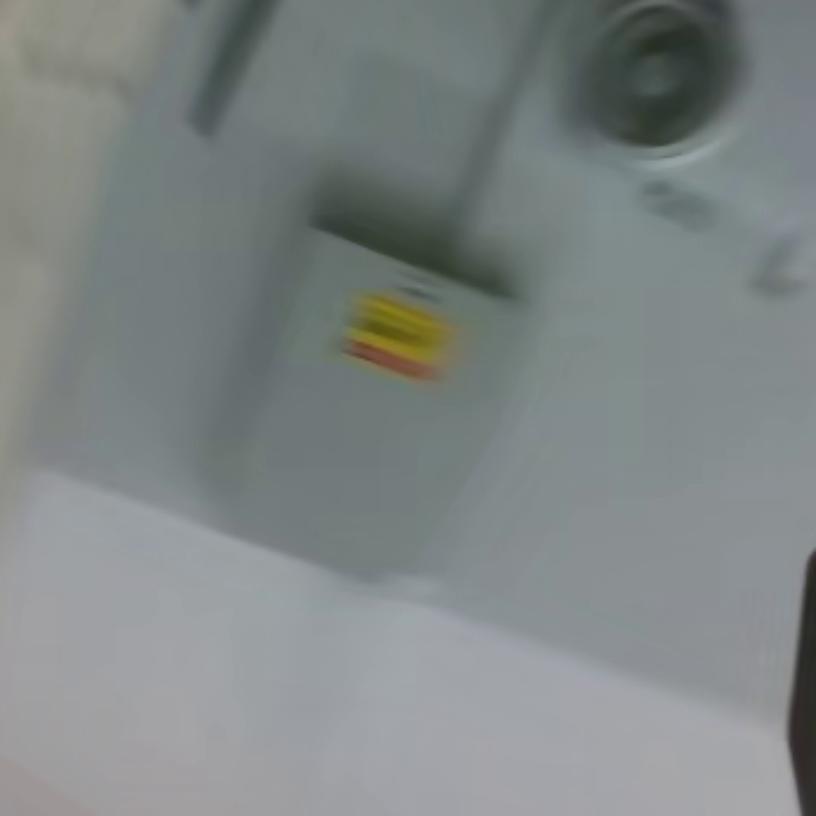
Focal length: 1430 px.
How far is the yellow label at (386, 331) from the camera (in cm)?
434.7
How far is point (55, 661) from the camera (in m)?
3.988
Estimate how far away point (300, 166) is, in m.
4.134
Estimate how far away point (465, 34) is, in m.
4.021
